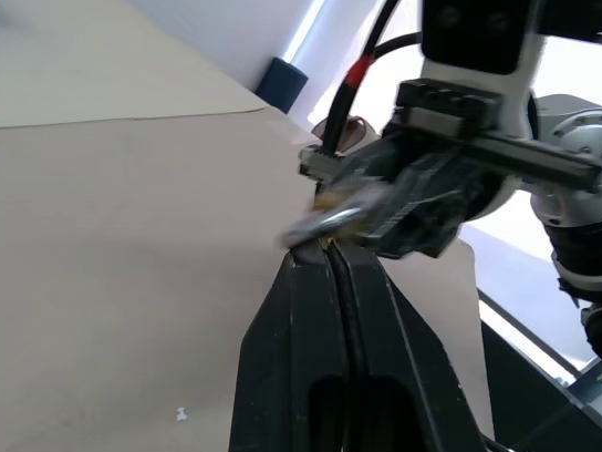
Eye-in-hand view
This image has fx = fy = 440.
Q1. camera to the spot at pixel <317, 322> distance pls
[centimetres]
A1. 6.6 cm.

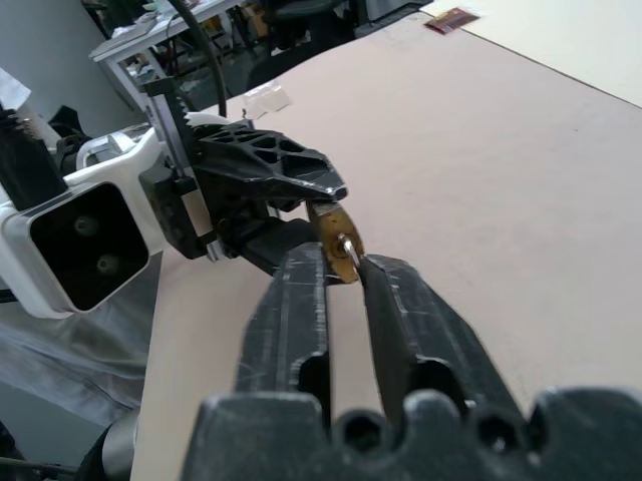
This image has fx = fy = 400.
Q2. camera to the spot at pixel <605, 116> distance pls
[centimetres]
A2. 28.1 cm.

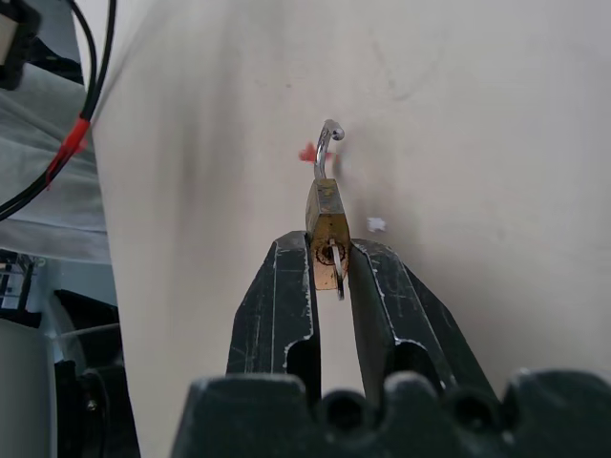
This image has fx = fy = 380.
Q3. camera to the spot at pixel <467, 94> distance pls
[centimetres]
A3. 10.5 cm.

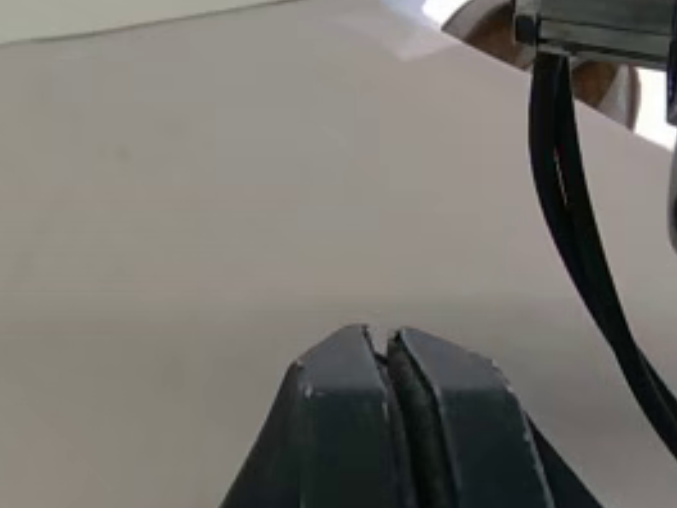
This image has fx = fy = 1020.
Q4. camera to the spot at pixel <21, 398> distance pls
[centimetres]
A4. 22.2 cm.

